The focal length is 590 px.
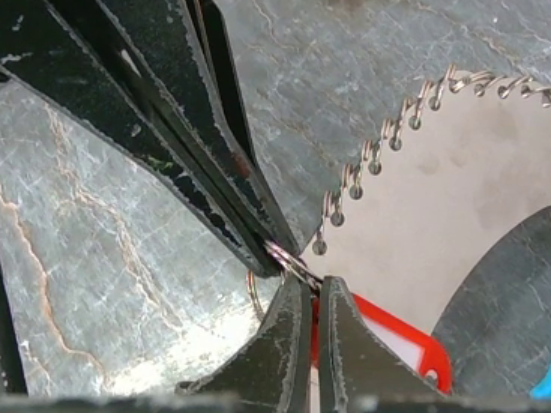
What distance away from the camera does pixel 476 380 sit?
20.7cm

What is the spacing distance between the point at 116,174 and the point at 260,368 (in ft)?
0.671

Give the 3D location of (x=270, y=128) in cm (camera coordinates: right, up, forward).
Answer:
(-0.2, 3.5, 26.6)

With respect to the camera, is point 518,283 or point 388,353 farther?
point 518,283

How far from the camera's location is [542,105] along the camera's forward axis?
0.579 ft

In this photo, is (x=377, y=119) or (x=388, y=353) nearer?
(x=388, y=353)

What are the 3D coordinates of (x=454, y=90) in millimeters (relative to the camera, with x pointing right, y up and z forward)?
(51, 33, 165)

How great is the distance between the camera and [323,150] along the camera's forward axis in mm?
255

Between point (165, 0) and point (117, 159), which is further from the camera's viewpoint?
point (117, 159)

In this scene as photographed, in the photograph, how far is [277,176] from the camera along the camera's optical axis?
25.7 centimetres

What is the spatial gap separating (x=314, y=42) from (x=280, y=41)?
17 millimetres

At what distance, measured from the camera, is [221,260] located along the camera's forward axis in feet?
0.820

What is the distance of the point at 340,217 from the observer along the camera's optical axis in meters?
0.155

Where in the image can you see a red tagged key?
(397, 338)

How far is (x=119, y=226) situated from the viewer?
0.268m

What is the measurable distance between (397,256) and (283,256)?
0.117 feet

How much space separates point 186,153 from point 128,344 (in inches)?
5.60

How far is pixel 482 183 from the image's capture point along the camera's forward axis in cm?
17.1
